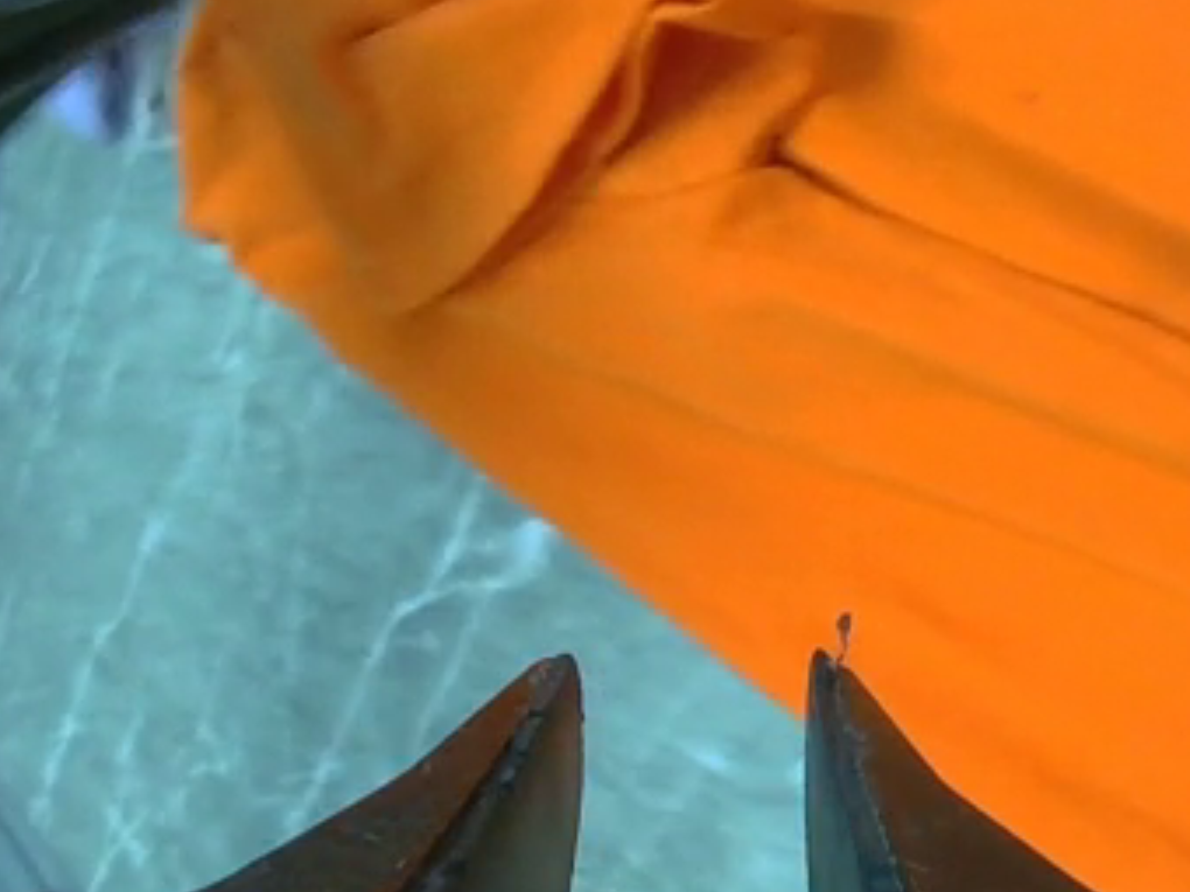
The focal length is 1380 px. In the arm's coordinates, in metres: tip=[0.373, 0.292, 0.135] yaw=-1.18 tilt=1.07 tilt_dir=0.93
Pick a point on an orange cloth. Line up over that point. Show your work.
Orange cloth: at (1167, 225)
Going straight down, the gripper lands at: (1175, 624)
Offset right in the image ≈ -0.002 m
Offset up in the image ≈ 0.067 m
Image right, in the arm's axes = (cos(yaw), sin(yaw)) = (cos(-1.18), sin(-1.18)) = (0.381, -0.925)
Image up, in the arm's axes = (-sin(yaw), cos(yaw)) = (0.925, 0.381)
Move = offset right * image right + offset up * image up = -0.002 * (0.381, -0.925) + 0.067 * (0.925, 0.381) = (0.061, 0.027) m
Target = tip + move = (0.373, 0.292) + (0.061, 0.027) = (0.434, 0.319) m
Length of the move = sqrt(0.061^2 + 0.027^2) = 0.067 m
Already lined up (within 0.02 m)? 0.067 >= 0.02, so no
